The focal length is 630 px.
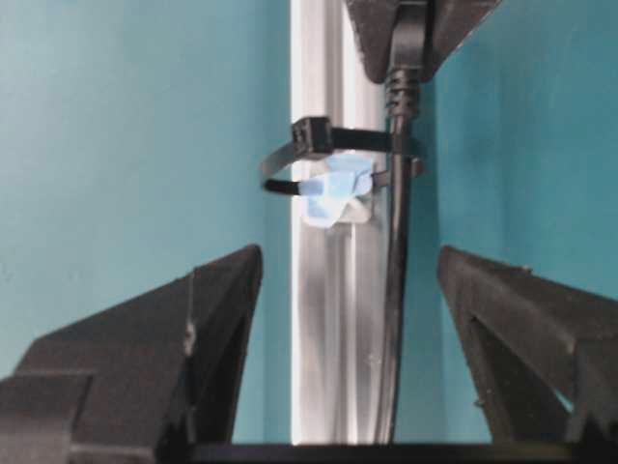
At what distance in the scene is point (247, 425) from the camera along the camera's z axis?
21.7 cm

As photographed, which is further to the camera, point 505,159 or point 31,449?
point 505,159

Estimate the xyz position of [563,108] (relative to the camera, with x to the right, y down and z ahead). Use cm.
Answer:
(9.1, -4.7, 22.2)

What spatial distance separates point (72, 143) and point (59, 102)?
17 mm

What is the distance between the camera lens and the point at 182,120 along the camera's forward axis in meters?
0.235

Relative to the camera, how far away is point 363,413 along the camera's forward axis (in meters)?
0.190

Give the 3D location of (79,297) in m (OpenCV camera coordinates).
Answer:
(-0.082, 0.020, 0.229)

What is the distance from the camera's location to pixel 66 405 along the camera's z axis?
0.230ft

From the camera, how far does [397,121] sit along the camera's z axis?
14.7cm

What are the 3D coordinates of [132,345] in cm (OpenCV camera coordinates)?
(-2.3, 1.4, 8.3)

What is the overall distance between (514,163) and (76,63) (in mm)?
169

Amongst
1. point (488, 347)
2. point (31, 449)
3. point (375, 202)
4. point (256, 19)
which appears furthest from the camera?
point (256, 19)

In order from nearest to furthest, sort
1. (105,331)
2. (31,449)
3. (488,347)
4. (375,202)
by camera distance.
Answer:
(31,449) → (105,331) → (488,347) → (375,202)

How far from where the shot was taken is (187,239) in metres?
0.228

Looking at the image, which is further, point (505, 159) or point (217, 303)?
point (505, 159)

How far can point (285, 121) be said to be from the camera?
23.1 centimetres

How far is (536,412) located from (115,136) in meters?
0.181

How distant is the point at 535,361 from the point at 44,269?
0.616ft

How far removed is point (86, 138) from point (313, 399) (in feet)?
0.428

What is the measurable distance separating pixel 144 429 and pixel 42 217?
0.189 meters

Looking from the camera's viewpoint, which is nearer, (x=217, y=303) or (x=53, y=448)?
(x=53, y=448)

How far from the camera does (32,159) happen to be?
0.785 ft

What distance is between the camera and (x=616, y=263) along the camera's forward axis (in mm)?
213
